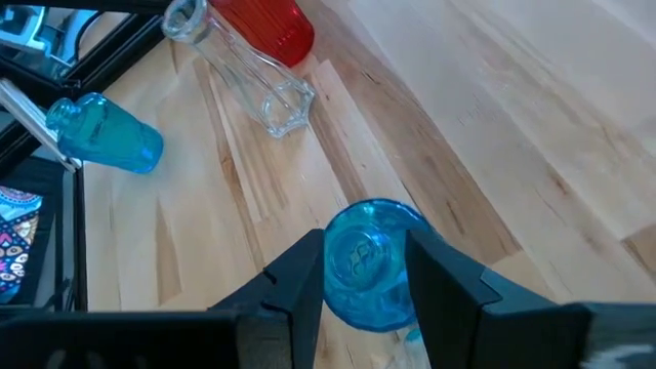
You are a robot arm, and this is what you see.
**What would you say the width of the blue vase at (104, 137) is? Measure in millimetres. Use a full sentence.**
The estimated width of the blue vase at (104, 137) is 63 mm.

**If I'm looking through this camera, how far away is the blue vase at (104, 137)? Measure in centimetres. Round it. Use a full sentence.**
Along the camera's viewing axis, the blue vase at (104, 137) is 33 cm out.

